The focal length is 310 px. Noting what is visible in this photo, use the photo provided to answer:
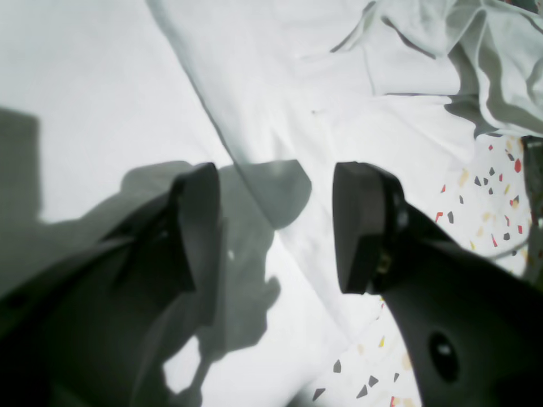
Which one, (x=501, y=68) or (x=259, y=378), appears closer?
(x=259, y=378)

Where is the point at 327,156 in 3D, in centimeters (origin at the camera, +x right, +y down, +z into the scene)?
(3.2, -2.6, 17.2)

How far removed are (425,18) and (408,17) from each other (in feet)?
0.052

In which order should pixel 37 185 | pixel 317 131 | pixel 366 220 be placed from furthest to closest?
pixel 317 131 > pixel 37 185 > pixel 366 220

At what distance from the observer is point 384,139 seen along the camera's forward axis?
19.3 cm

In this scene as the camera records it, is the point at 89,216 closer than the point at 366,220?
No

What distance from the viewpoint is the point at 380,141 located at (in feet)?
0.626

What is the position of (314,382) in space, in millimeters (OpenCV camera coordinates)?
(24, 99, 167)

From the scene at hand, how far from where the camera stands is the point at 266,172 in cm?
15.7

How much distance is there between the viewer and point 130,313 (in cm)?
7.4

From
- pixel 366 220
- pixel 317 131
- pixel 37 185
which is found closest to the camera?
pixel 366 220

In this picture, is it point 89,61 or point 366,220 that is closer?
point 366,220

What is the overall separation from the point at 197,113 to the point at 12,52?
7.3 cm

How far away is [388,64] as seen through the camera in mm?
198

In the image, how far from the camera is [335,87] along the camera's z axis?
0.181 meters

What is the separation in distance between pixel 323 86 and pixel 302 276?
0.358 ft

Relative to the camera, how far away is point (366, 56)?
192 mm

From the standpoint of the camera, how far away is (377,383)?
18.1cm

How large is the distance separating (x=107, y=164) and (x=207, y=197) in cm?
5.5

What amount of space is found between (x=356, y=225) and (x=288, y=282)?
0.082 metres

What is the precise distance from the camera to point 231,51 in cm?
15.9

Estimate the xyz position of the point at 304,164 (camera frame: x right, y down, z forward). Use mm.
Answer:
(18, -21, 164)

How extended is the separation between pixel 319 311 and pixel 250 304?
0.039 meters
